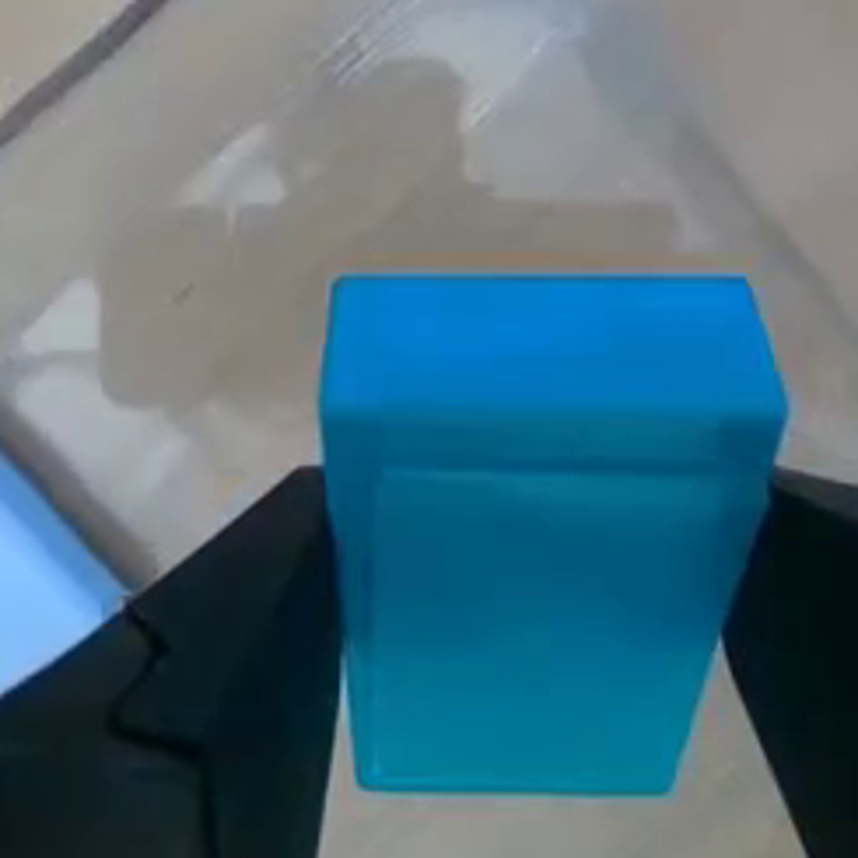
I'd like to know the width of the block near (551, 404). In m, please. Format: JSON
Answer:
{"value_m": 0.034}
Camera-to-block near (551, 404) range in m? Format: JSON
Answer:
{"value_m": 0.084}
